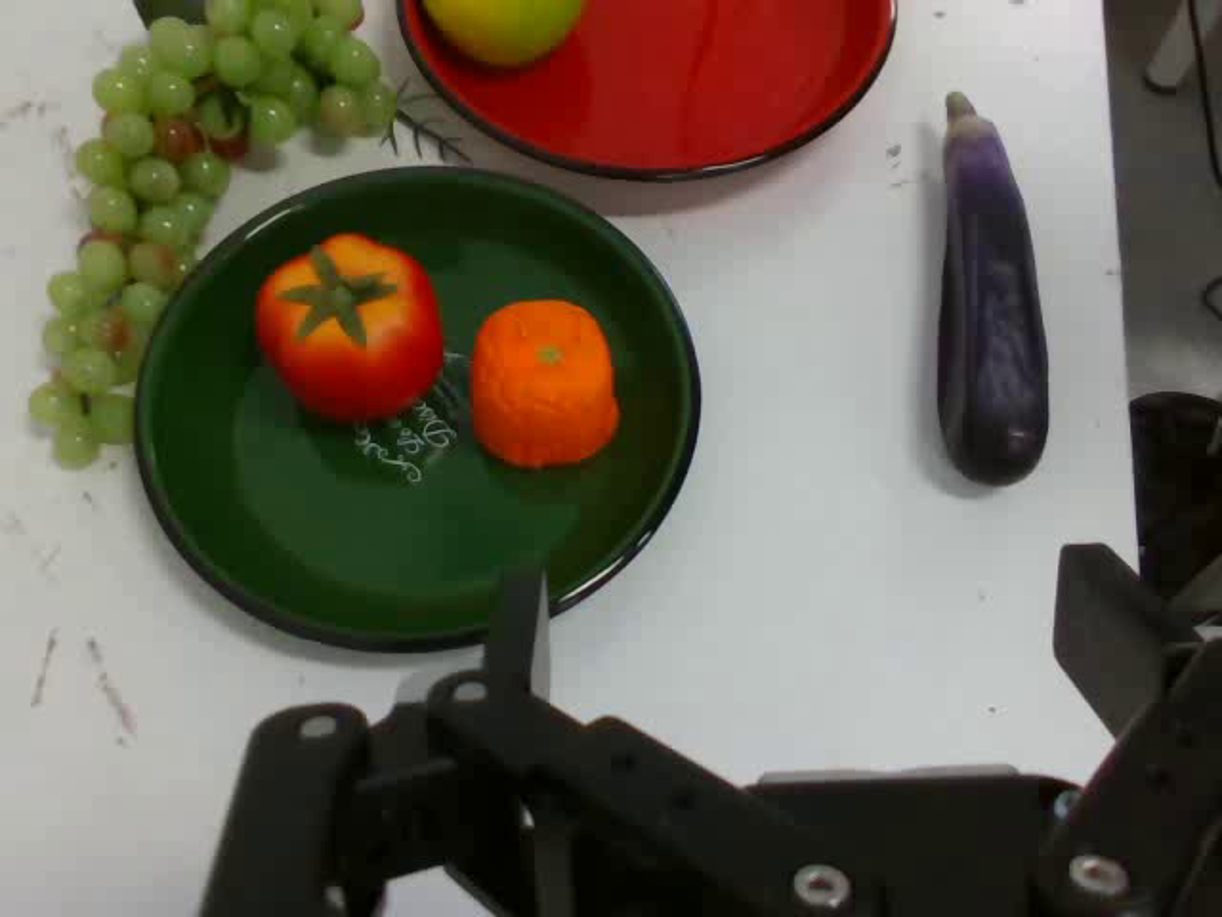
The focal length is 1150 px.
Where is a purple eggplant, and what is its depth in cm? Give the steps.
Pixel: (990, 325)
Opposite edges: (944, 289), (1037, 289)
Size in pixels = 1037 - 944 = 93 px
Real size ≈ 3.8 cm
Distance from the camera = focal length · real size / size in pixels = 1150 · 3.8 / 93 = 47.0 cm
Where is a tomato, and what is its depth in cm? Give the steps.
Pixel: (346, 319)
Opposite edges: (309, 254), (402, 410)
Size in pixels = √((402 - 309)² + (410 - 254)²) = 182 px
Real size ≈ 7.0 cm
Distance from the camera = focal length · real size / size in pixels = 1150 · 7.0 / 182 = 44.2 cm
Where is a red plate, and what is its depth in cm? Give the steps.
Pixel: (663, 90)
Opposite edges: (436, 89), (867, 89)
Size in pixels = 867 - 436 = 431 px
Real size ≈ 19.7 cm
Distance from the camera = focal length · real size / size in pixels = 1150 · 19.7 / 431 = 52.6 cm
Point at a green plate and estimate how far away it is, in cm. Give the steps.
Pixel: (367, 539)
Opposite edges: (151, 498), (681, 314)
Size in pixels = √((681 - 151)² + (498 - 314)²) = 561 px
Real size ≈ 22.0 cm
Distance from the camera = focal length · real size / size in pixels = 1150 · 22.0 / 561 = 45.1 cm
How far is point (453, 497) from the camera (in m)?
0.47
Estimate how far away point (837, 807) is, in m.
0.11
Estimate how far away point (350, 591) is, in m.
0.45
